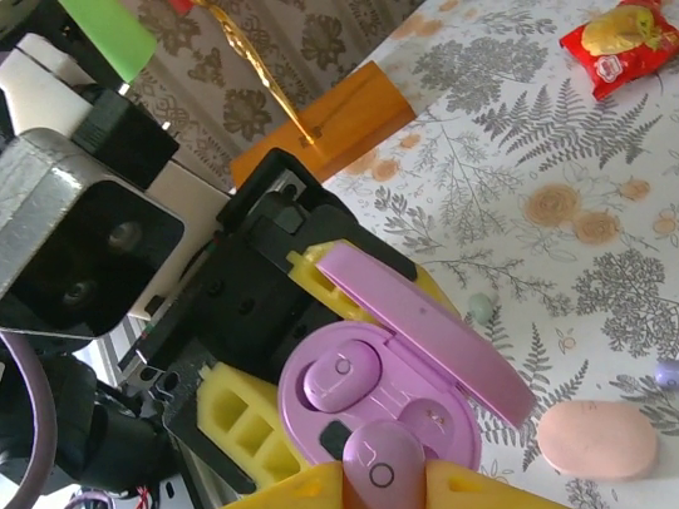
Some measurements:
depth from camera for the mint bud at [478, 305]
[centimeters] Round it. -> 35 cm
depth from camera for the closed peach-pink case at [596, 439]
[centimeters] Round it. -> 26 cm
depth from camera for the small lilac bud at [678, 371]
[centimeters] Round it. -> 26 cm
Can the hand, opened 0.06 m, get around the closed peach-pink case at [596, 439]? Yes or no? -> Yes
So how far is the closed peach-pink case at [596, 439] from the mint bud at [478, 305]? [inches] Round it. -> 5 in
